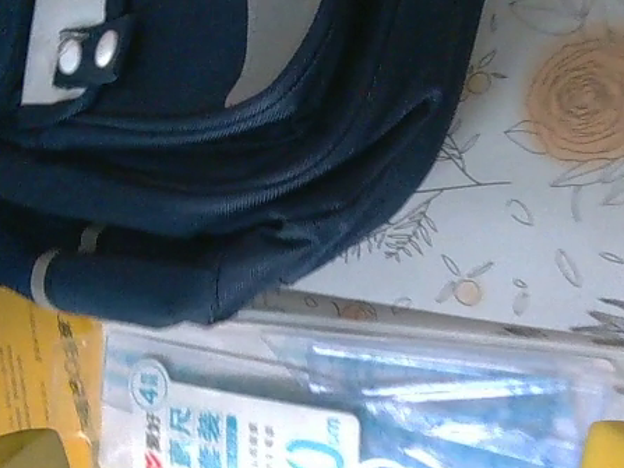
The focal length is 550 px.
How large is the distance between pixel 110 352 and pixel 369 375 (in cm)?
12.7

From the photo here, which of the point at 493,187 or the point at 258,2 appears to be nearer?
the point at 258,2

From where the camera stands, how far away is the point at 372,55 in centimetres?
14.3

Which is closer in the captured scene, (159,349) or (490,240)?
(490,240)

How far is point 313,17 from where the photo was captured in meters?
0.142

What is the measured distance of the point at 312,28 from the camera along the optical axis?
14.0 centimetres

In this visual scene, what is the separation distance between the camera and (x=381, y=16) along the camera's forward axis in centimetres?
14.3

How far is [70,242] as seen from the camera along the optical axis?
23.1 centimetres

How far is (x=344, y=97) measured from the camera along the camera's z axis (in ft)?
0.475

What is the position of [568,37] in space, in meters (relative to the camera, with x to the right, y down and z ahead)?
(0.088, -0.067, 0.185)

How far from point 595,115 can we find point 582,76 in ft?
0.047

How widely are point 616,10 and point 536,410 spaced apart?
0.136 meters

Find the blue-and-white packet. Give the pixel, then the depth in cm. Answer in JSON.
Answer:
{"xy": [342, 432], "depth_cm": 20.1}

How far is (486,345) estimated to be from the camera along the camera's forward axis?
190 mm

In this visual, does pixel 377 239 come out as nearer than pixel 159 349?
Yes

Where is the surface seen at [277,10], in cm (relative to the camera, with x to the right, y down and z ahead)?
(-1.0, -6.2, 15.1)

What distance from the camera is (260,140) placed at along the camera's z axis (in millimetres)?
160

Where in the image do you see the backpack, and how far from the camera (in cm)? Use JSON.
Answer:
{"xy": [217, 76], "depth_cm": 17.3}

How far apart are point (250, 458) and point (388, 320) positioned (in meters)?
0.080
